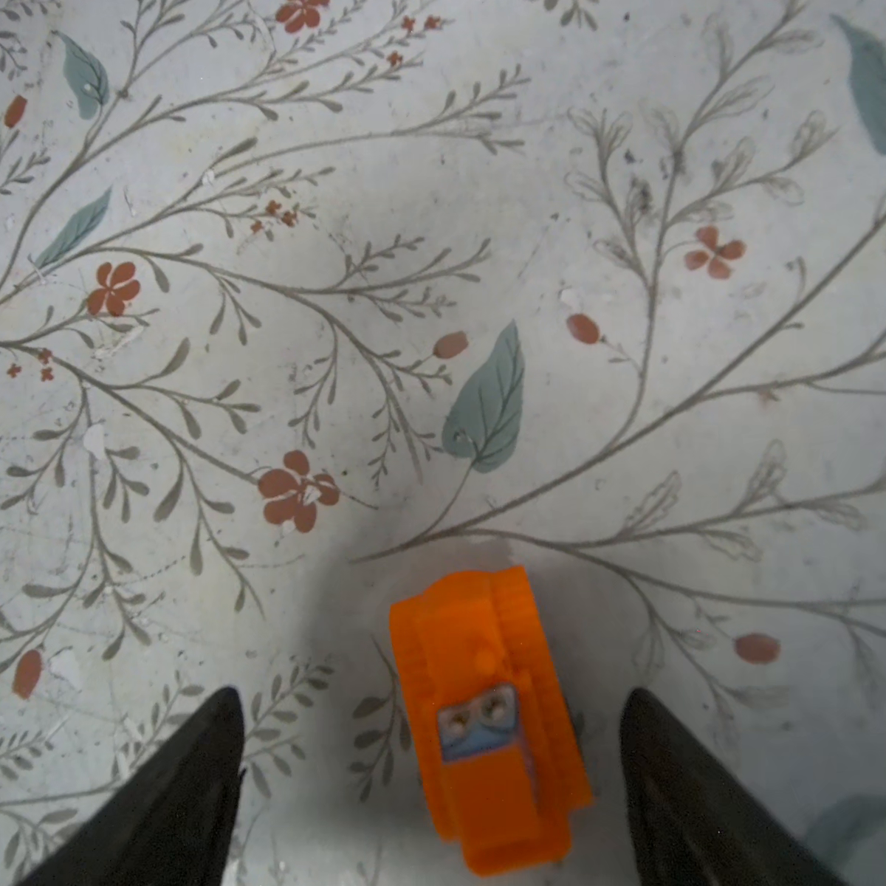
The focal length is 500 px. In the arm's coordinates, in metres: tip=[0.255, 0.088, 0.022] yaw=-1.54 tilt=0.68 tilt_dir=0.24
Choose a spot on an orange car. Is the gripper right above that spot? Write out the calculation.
Orange car: pixel (495, 740)
Going straight down, the gripper lands at: (427, 714)
Offset right in the picture ≈ 0.013 m
Offset up in the picture ≈ 0.003 m
Picture right, in the arm's axes = (cos(yaw), sin(yaw)) = (cos(-1.54), sin(-1.54)) = (0.031, -1.000)
Picture up, in the arm's axes = (-sin(yaw), cos(yaw)) = (1.000, 0.031)
Move = offset right × picture right + offset up × picture up = 0.013 × (0.031, -1.000) + 0.003 × (1.000, 0.031) = (0.003, -0.013) m
Goal = tip + move = (0.255, 0.088) + (0.003, -0.013) = (0.258, 0.075) m
Distance to move = √(0.003² + (-0.013)²) = 0.013 m
Lined up (within 0.02 m)? 0.013 < 0.02, so yes
